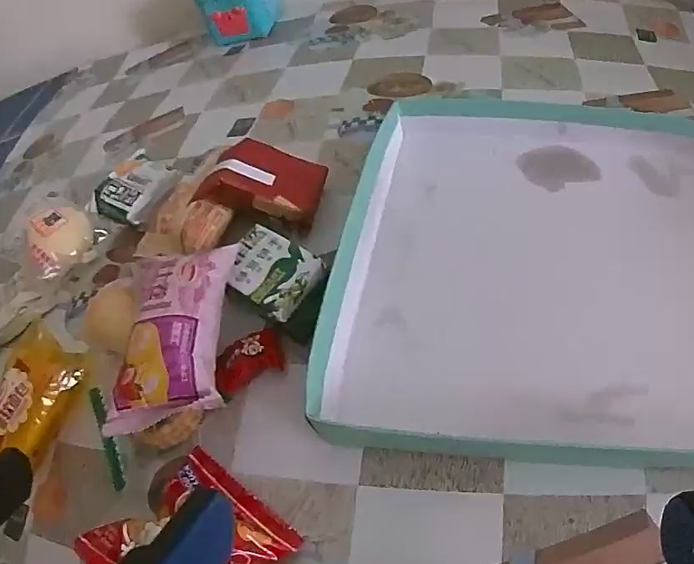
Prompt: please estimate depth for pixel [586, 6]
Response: 45.0 centimeters

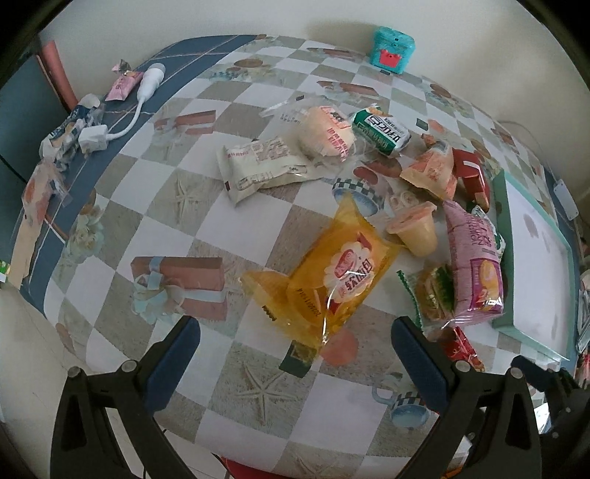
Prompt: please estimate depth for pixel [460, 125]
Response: 27.3 centimeters

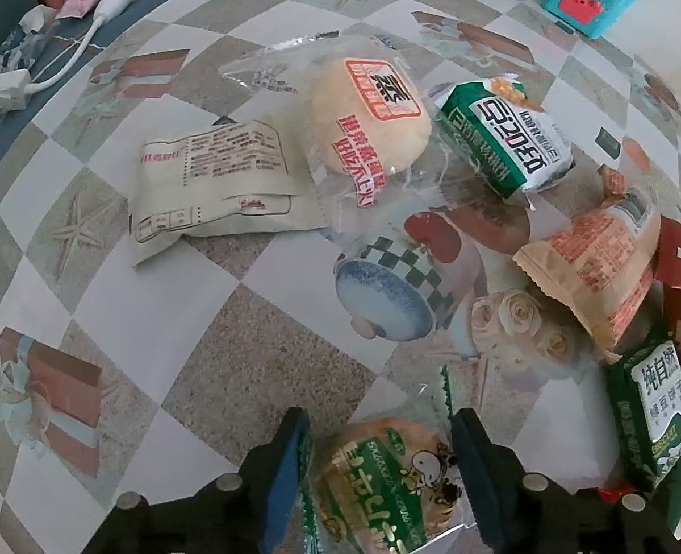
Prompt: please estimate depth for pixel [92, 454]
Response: 11.3 centimeters

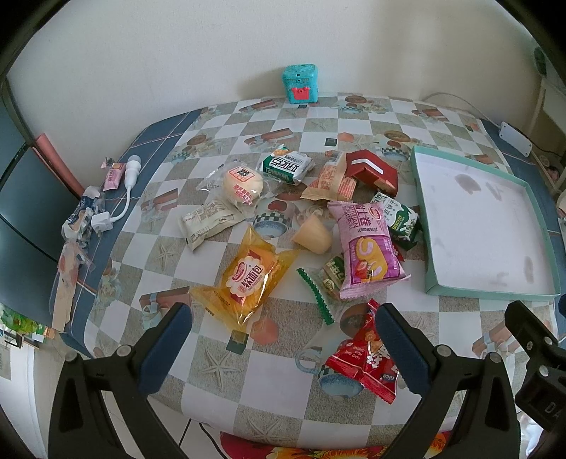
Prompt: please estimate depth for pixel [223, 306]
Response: 20.3 centimeters

